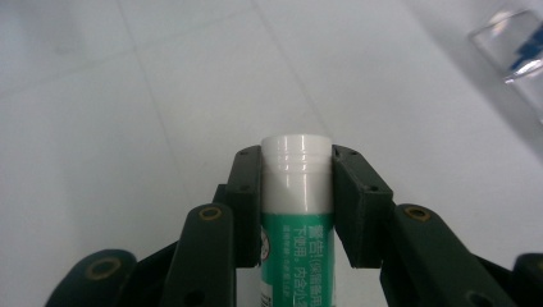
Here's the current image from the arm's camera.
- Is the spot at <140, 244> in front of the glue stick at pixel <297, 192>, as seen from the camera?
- No.
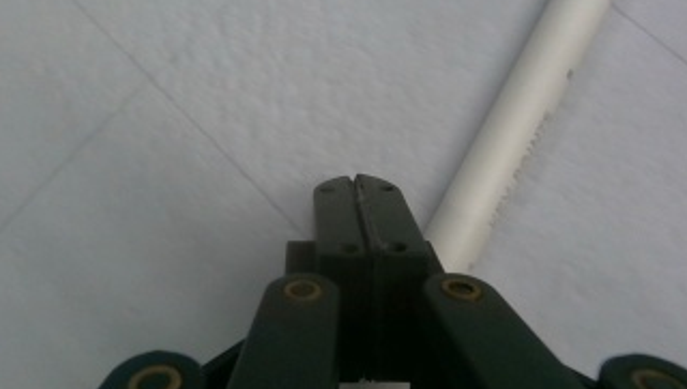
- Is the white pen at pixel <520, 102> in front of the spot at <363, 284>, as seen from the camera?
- No.
